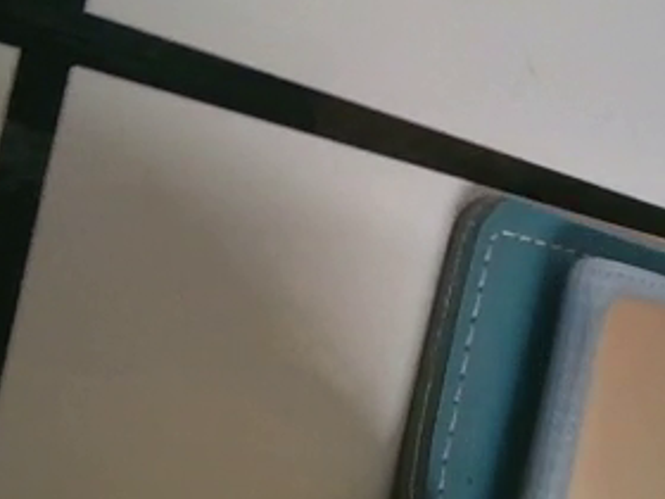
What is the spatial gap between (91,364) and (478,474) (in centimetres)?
4.5

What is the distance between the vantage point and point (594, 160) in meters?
0.11

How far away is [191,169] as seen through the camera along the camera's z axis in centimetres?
7.5

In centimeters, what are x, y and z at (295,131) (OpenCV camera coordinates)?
(-0.3, -1.0, 8.1)

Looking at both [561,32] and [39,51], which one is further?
[561,32]

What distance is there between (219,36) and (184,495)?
3.8 cm

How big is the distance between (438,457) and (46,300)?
44 millimetres

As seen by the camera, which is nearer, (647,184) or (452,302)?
(452,302)

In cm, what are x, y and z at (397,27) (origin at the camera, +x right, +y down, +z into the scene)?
(0.6, -2.1, 8.6)

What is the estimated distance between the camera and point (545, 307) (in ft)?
0.33

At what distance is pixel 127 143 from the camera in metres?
0.07

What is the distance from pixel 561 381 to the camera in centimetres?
10.1

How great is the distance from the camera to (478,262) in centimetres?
9.5

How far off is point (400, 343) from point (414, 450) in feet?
0.04

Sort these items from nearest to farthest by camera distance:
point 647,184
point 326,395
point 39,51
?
point 39,51 < point 326,395 < point 647,184

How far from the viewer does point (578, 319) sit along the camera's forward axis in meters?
0.10

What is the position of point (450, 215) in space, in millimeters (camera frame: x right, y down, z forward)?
(12, -4, 95)

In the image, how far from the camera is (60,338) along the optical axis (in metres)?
0.07

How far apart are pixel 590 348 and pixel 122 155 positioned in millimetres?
57

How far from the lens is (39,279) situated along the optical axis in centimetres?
6.9

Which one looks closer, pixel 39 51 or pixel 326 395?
pixel 39 51

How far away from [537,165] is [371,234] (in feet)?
0.08

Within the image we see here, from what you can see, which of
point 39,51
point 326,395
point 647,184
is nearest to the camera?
point 39,51
